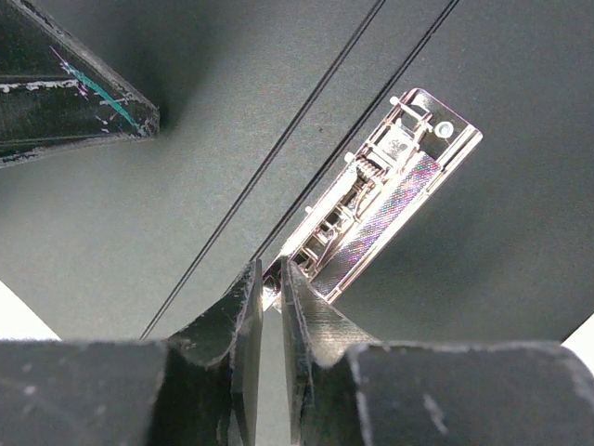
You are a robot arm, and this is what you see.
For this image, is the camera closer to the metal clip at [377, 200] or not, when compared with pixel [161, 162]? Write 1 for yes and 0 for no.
1
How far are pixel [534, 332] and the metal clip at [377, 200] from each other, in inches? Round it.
roughly 3 inches
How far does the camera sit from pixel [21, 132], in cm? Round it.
roughly 13 centimeters
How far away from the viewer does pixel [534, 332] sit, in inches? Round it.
roughly 6 inches
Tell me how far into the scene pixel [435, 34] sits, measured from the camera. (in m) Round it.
roughly 0.13 meters
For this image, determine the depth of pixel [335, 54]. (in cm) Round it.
roughly 14 centimeters
